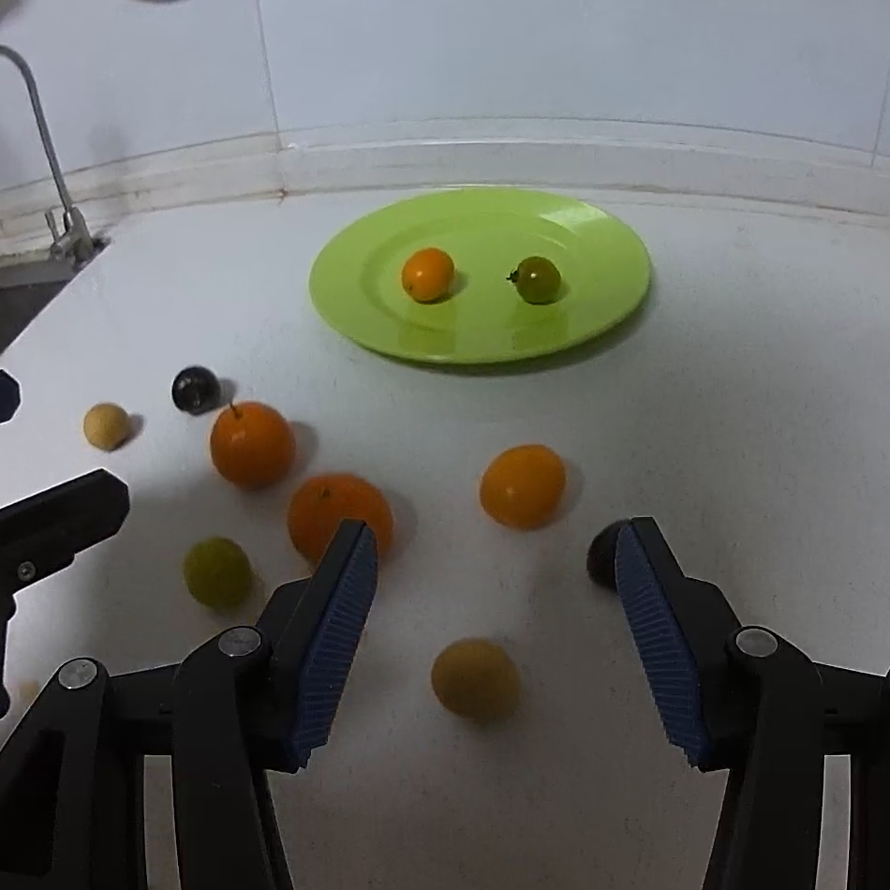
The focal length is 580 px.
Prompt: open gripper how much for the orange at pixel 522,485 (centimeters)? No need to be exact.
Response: 3 centimeters

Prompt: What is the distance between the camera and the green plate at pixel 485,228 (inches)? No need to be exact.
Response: 17 inches

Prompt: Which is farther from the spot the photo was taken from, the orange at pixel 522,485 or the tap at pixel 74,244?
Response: The tap

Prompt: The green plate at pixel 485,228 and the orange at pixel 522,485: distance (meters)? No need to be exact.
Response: 0.26 meters

